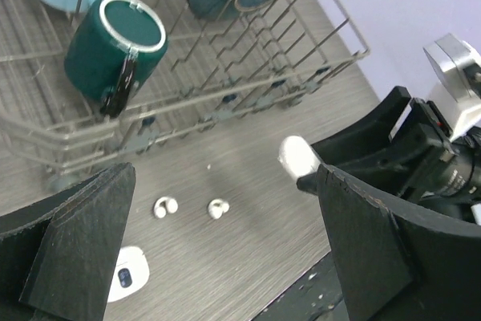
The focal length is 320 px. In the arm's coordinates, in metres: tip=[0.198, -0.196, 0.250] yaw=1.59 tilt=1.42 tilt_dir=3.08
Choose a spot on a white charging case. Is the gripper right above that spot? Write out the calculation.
White charging case: at (131, 278)
Where the gripper would land: (117, 248)
Error right in the picture ≈ 0.012 m
Error up in the picture ≈ -0.030 m
Picture right, in the arm's axes = (cos(yaw), sin(yaw)) = (cos(1.59), sin(1.59)) = (-0.019, 1.000)
Picture up, in the arm's axes = (-sin(yaw), cos(yaw)) = (-1.000, -0.019)
Move = error right × picture right + error up × picture up = 0.012 × (-0.019, 1.000) + (-0.030) × (-1.000, -0.019) = (0.030, 0.013) m
Goal = tip + move = (0.198, -0.196) + (0.030, 0.013) = (0.228, -0.183) m
Distance to move = √(0.030² + 0.013²) = 0.033 m
Lined up (within 0.02 m)? 0.033 ≥ 0.02, so no
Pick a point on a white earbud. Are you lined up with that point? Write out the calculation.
White earbud: at (166, 205)
Where the gripper would land: (117, 248)
Error right in the picture ≈ 0.046 m
Error up in the picture ≈ 0.050 m
Picture right, in the arm's axes = (cos(yaw), sin(yaw)) = (cos(1.59), sin(1.59)) = (-0.019, 1.000)
Picture up, in the arm's axes = (-sin(yaw), cos(yaw)) = (-1.000, -0.019)
Move = error right × picture right + error up × picture up = 0.046 × (-0.019, 1.000) + 0.050 × (-1.000, -0.019) = (-0.051, 0.045) m
Goal = tip + move = (0.198, -0.196) + (-0.051, 0.045) = (0.147, -0.151) m
Distance to move = √((-0.051)² + 0.045²) = 0.068 m
Lined up (within 0.02 m)? 0.068 ≥ 0.02, so no
